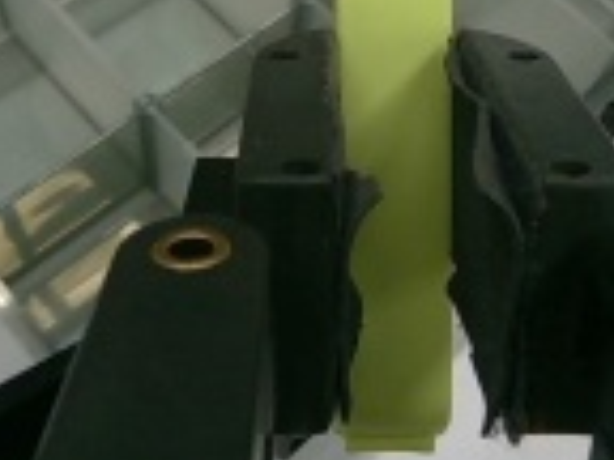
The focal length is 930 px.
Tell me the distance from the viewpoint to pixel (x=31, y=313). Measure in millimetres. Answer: 217mm
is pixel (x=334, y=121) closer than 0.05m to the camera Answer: no
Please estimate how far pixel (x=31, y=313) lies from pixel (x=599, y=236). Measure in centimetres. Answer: 16.5cm
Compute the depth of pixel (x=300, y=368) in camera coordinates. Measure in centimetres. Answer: 8.3cm
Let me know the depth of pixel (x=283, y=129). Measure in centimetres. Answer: 8.6cm
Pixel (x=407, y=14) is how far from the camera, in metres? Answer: 0.095m
